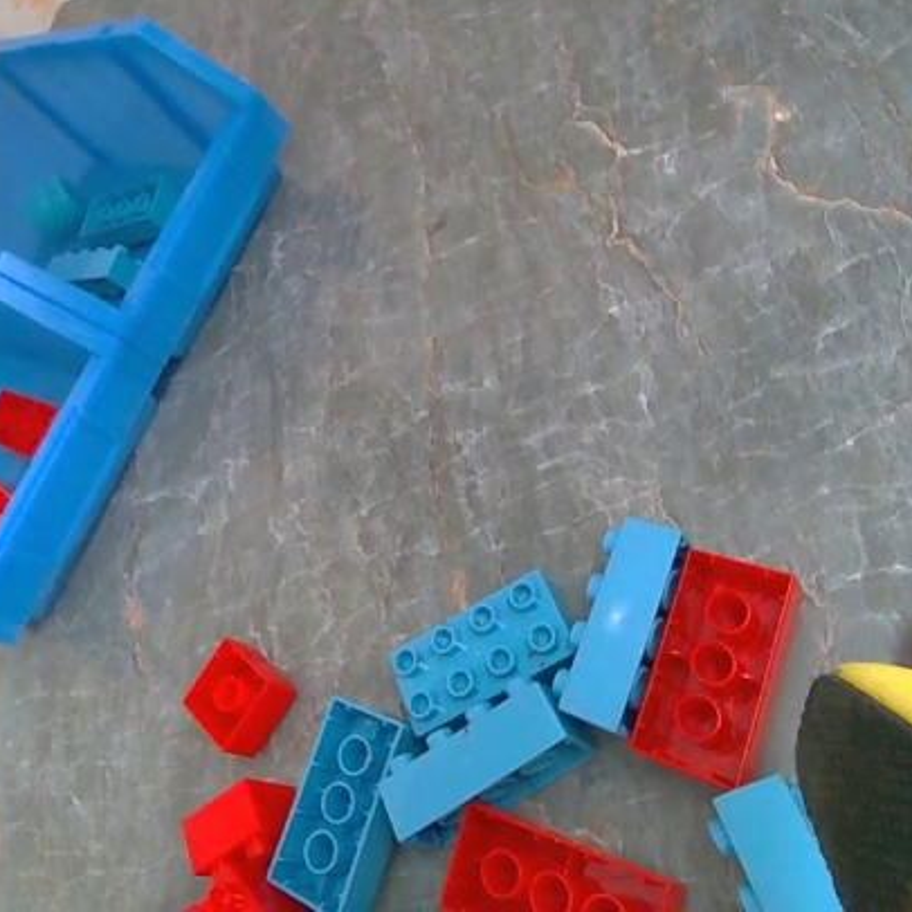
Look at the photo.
Prompt: What size is the blue sloped lego near [596, 688] along its longest edge? Reply in plain English.
Response: 0.062 m end to end.

Prompt: How distant is the small blue brick near [513, 636] from the blue sloped lego near [596, 688]? Reply in plain English.
Response: It comes to 0.040 m.

Prompt: Determine whether the blue sloped lego near [596, 688] is wider than 0.01 m.
Response: Yes

Prompt: please estimate depth for the blue sloped lego near [596, 688]
Reply in plain English.
Response: 0.262 m or so.

